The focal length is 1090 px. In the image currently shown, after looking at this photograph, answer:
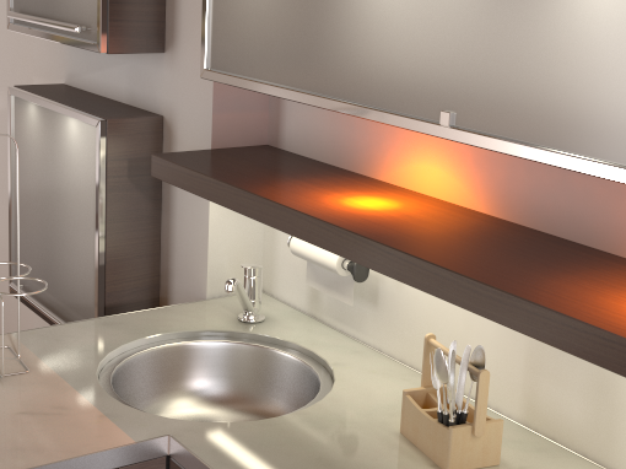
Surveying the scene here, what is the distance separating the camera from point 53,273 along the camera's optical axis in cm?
283

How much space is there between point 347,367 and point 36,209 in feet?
3.73

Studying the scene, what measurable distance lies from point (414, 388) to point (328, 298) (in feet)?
1.75

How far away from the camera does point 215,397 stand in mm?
2306

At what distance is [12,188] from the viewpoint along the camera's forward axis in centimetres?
302

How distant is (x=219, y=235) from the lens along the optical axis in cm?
249

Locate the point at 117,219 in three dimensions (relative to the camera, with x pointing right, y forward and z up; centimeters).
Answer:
(-47, 258, 4)

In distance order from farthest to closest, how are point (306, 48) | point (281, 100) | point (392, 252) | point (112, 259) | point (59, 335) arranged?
point (112, 259) → point (281, 100) → point (59, 335) → point (306, 48) → point (392, 252)

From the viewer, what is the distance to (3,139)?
392cm

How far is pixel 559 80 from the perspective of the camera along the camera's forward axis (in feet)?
4.54

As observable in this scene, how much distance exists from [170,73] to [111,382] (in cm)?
81

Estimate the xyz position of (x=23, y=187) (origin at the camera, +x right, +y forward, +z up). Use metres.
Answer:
(-0.79, 2.94, 0.13)

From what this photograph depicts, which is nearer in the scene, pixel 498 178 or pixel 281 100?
pixel 498 178

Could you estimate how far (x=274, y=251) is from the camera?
2.53 m

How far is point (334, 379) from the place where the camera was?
6.90ft

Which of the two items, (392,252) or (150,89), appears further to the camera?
(150,89)

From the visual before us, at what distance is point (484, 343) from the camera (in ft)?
6.56

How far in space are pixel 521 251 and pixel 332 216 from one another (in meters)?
0.34

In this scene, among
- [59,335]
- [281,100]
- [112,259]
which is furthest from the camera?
[112,259]

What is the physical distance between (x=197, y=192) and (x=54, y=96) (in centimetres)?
80

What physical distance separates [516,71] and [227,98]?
3.54 ft

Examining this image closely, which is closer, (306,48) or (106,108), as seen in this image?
(306,48)

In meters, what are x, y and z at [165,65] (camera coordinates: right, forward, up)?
(-0.35, 2.55, 0.40)
